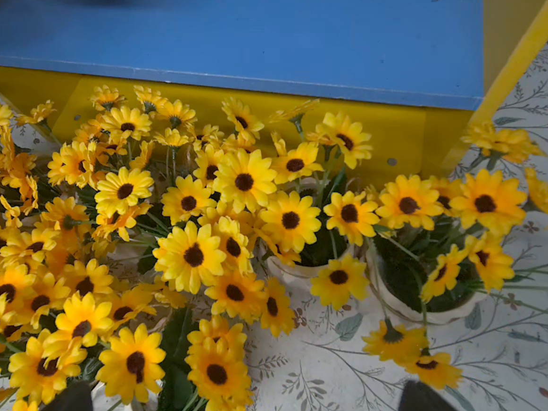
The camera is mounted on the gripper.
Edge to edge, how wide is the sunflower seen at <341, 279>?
0.035 metres.
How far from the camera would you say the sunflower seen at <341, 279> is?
0.206 metres.
